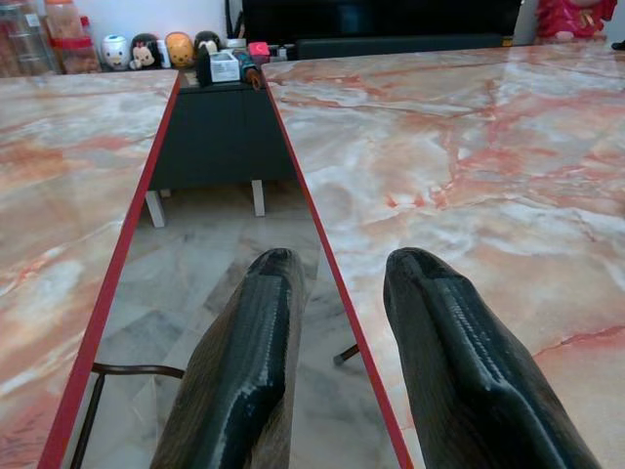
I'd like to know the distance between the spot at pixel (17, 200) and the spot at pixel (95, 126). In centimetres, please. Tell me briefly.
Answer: roughly 19.0 cm
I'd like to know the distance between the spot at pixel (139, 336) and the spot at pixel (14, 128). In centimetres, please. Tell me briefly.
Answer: roughly 72.7 cm
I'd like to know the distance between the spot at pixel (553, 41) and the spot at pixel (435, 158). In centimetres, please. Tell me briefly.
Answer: roughly 149.6 cm
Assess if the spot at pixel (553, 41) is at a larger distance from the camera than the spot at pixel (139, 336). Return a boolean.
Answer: true
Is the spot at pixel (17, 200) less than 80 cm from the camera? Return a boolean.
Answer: true
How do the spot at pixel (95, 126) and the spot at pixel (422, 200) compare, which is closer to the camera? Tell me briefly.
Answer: The spot at pixel (422, 200) is closest.
